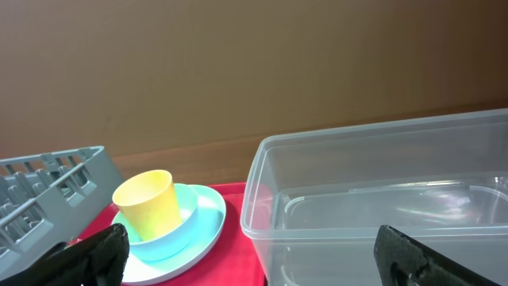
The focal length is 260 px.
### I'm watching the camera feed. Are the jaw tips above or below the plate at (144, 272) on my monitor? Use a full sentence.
In the frame, the jaw tips are above the plate at (144, 272).

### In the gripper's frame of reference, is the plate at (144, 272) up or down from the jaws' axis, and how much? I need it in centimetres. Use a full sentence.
The gripper's vertical error to the plate at (144, 272), expressed in its own frame, is 19.7 centimetres down.

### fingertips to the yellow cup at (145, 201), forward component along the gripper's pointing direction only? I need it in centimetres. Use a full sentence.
Moving straight along its axis, the tool tip reaches the level of the yellow cup at (145, 201) after 16.9 centimetres.

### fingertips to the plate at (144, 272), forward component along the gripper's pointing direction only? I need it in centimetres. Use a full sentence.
Moving straight along its axis, the tool tip reaches the level of the plate at (144, 272) after 14.0 centimetres.

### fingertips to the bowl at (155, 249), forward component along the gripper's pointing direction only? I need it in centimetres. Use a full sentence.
Moving straight along its axis, the tool tip reaches the level of the bowl at (155, 249) after 14.9 centimetres.

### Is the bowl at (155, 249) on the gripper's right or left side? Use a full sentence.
To reach the bowl at (155, 249), the hand has to go left.

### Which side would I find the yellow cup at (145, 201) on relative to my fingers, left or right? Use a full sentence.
To line up with the yellow cup at (145, 201), the gripper must shift left.

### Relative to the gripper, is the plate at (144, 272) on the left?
yes

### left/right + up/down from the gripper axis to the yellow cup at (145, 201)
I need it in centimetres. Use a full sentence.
To center the yellow cup at (145, 201) on the tool axis, the gripper moves 12.4 centimetres to the left and 11.5 centimetres down.

